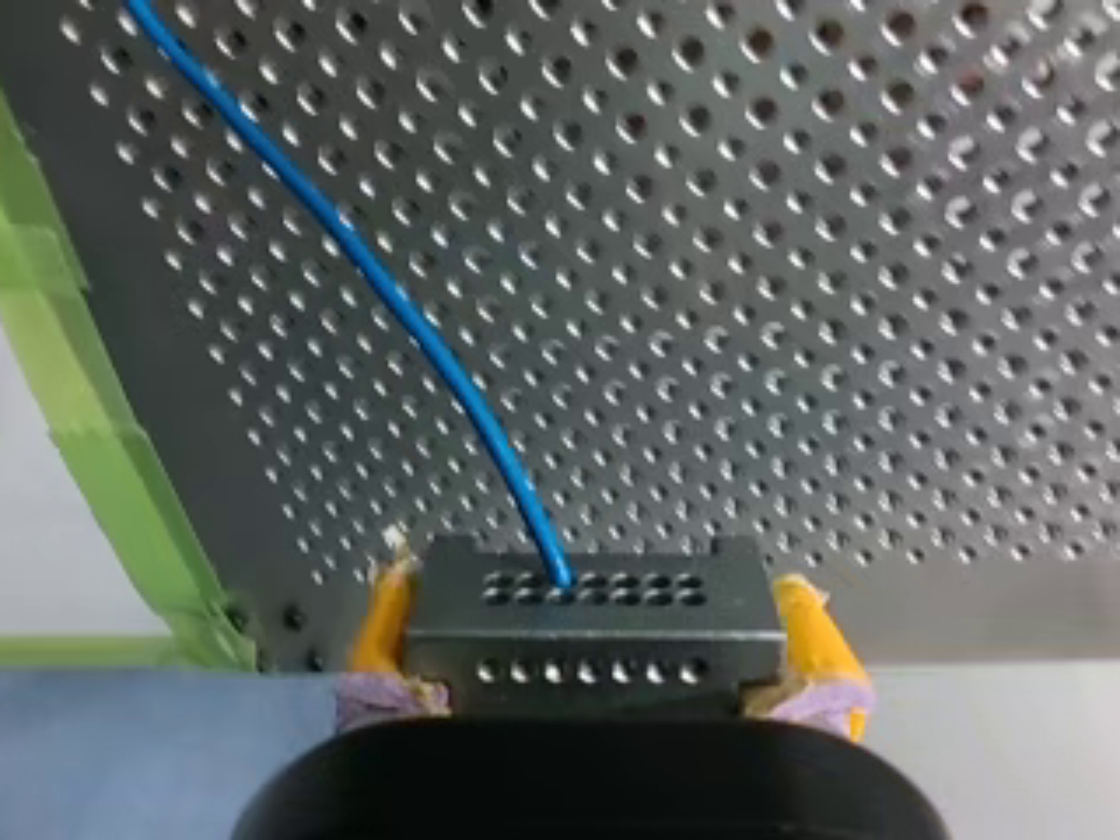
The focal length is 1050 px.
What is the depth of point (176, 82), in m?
0.34
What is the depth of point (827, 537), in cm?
43.2
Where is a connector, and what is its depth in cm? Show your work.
Pixel: (589, 617)
Edges: (408, 624), (779, 629)
Size in pixels = sqrt((779 - 408)**2 + (629 - 624)**2) = 371 px
Physical size ~ 4.2 cm
Depth = focal length * physical size / size in pixels = 1050 * 4.2 / 371 = 11.9 cm
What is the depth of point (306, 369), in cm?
41.0
